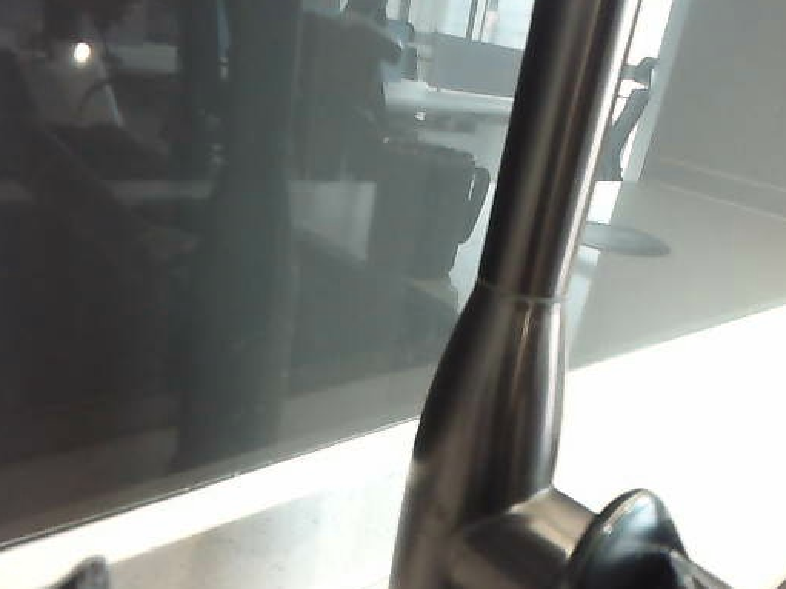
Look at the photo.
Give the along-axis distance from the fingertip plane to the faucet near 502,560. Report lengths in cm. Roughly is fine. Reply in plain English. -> The remaining forward travel before the fingers are even with the faucet near 502,560 is 6 cm.
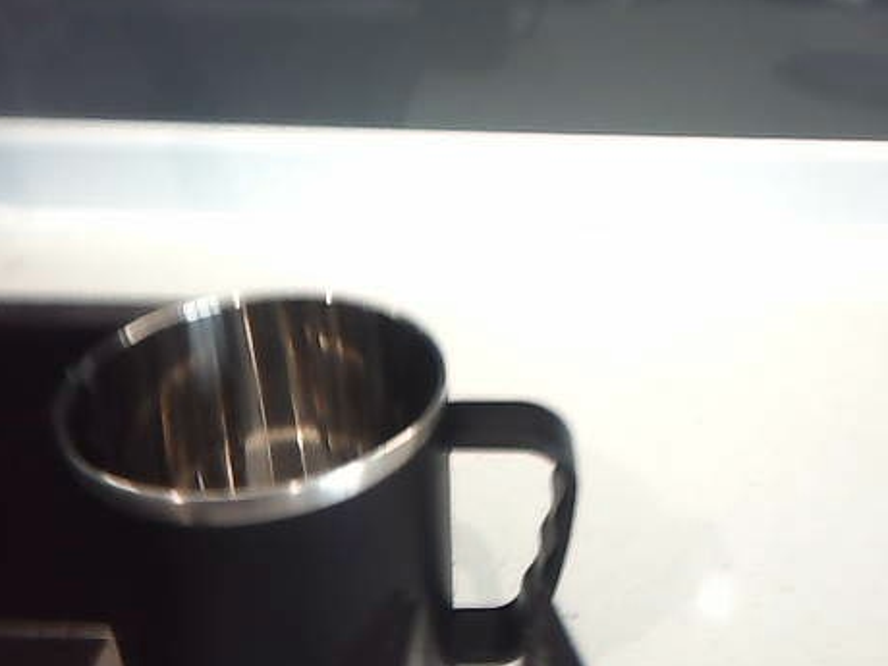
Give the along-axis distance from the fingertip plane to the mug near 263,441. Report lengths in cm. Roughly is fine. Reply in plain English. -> The remaining forward travel before the fingers are even with the mug near 263,441 is 11 cm.
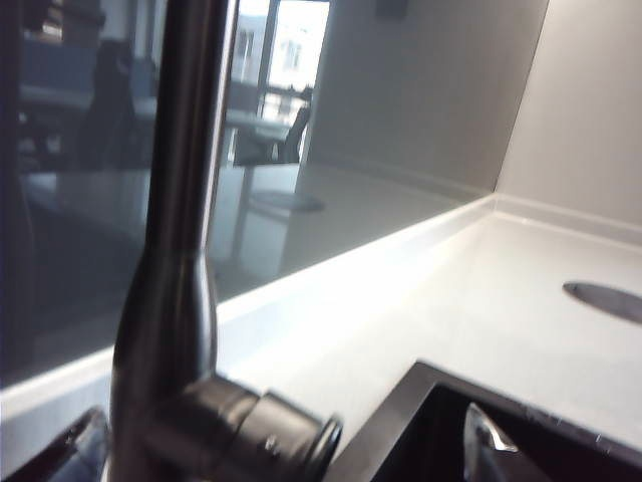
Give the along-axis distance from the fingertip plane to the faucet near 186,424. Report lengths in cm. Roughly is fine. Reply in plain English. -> The remaining forward travel before the fingers are even with the faucet near 186,424 is 5 cm.
